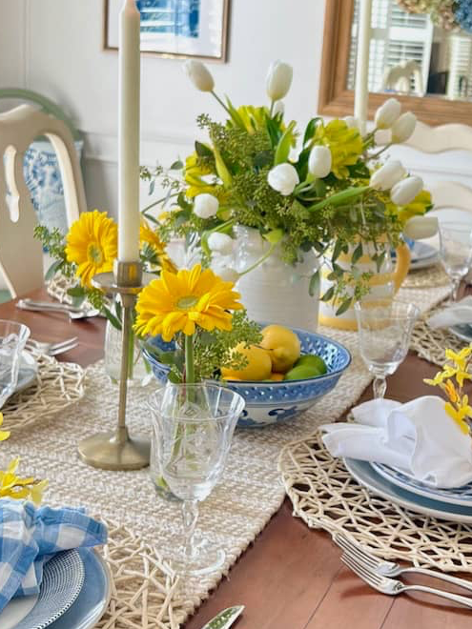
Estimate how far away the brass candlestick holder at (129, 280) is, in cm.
114.7
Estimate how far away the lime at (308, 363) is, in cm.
131.2
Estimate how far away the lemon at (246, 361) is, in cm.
126.6
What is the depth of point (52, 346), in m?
1.55
